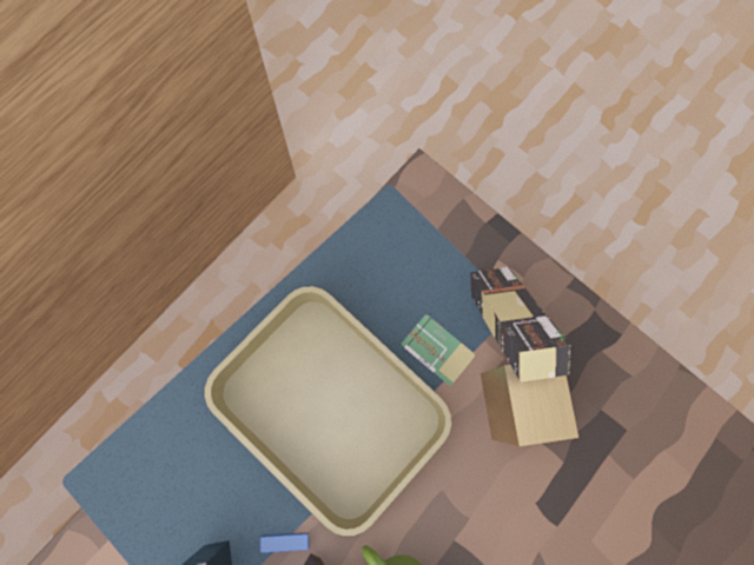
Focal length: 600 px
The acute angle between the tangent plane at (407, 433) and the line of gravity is 90 deg.
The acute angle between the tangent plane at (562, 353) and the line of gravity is 54 deg.
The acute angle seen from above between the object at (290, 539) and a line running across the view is 3 deg.
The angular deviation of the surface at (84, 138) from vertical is 0 deg.
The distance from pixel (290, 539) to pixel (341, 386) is 8 inches.
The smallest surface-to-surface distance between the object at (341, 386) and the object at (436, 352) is 1 inch.
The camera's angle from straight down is 12 deg.
